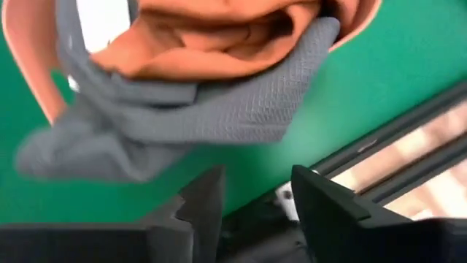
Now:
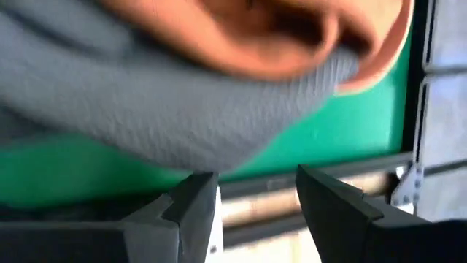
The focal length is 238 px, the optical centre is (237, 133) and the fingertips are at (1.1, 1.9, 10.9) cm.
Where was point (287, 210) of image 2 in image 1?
[398, 166]
